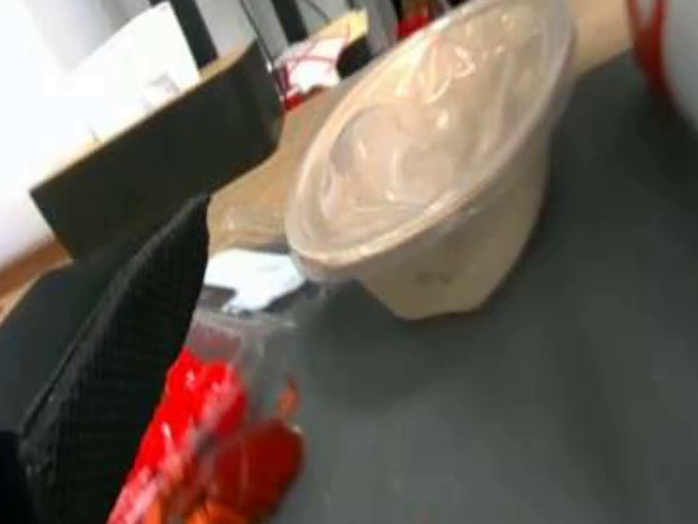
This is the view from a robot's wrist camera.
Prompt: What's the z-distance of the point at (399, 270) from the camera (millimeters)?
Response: 278

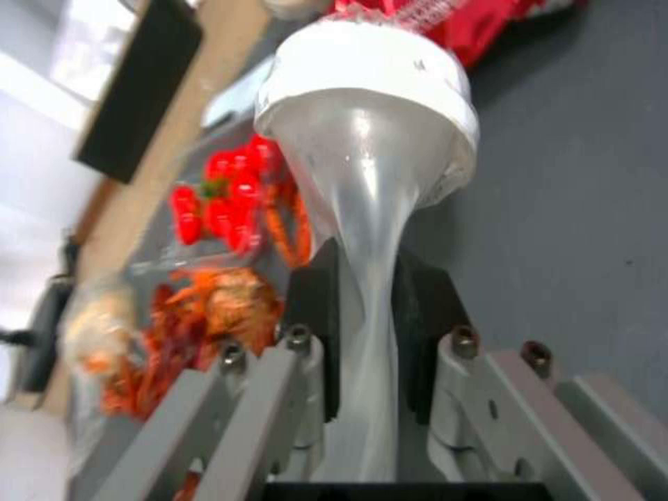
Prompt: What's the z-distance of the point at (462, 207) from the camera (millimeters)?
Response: 179

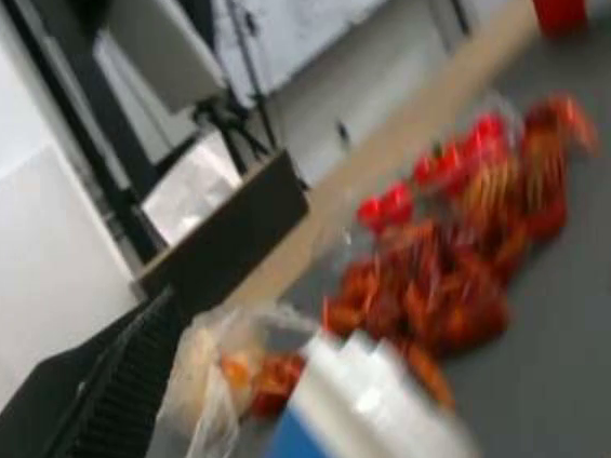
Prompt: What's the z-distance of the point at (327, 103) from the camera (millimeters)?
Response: 3012

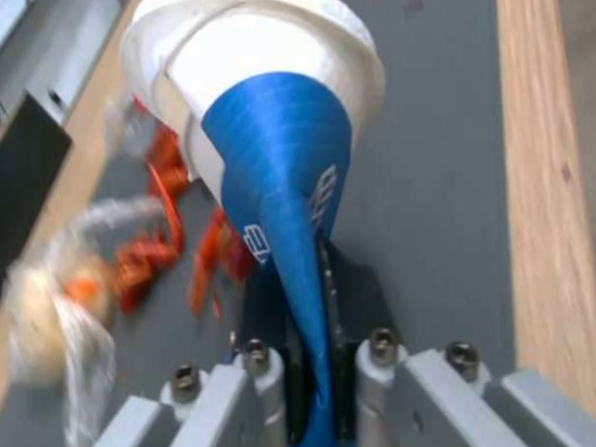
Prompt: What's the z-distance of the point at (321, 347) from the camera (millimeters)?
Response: 103

